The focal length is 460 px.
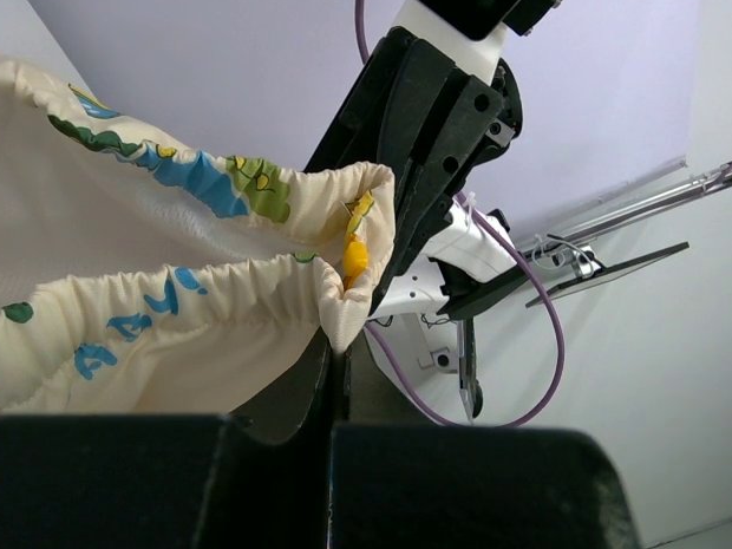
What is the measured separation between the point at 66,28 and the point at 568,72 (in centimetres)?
71.7

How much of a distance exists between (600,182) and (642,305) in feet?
1.56

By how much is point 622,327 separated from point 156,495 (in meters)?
1.37

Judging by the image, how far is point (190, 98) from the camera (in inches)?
25.45

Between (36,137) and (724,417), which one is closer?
(36,137)

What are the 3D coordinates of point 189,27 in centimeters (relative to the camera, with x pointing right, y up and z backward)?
(-23.1, 32.2, -59.8)

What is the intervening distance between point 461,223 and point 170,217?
30.7 cm

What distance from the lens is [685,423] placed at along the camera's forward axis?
1550 millimetres

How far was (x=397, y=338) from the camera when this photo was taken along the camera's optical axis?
962 mm

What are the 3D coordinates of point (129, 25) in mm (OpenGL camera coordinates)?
(-303, 319, -584)

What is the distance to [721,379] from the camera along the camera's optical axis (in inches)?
56.62

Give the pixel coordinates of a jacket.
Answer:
(163, 270)

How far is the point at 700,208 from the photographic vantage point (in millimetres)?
1027

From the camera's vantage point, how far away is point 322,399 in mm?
90

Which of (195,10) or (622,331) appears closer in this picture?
(195,10)

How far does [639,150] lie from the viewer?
0.85 m

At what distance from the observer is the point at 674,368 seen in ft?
4.45

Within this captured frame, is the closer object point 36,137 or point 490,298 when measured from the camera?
point 36,137
